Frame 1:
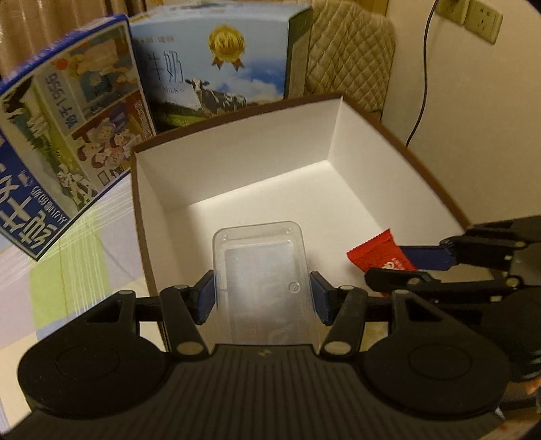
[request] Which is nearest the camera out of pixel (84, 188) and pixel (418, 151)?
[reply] Pixel (84, 188)
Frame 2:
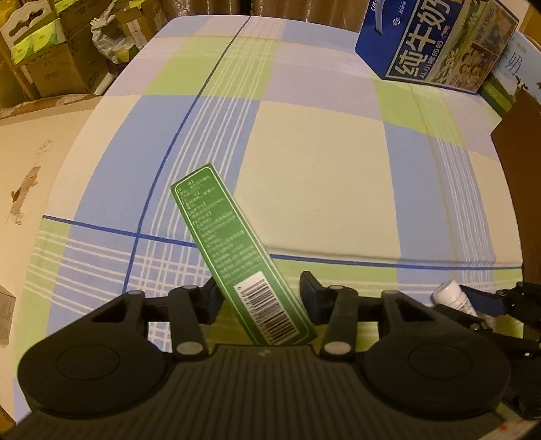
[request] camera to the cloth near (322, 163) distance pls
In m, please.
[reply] 0.23 meters
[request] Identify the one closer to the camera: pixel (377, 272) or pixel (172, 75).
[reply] Pixel (377, 272)
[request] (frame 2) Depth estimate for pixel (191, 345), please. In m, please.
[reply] 0.06 meters
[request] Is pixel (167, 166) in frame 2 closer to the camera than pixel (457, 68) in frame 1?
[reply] Yes
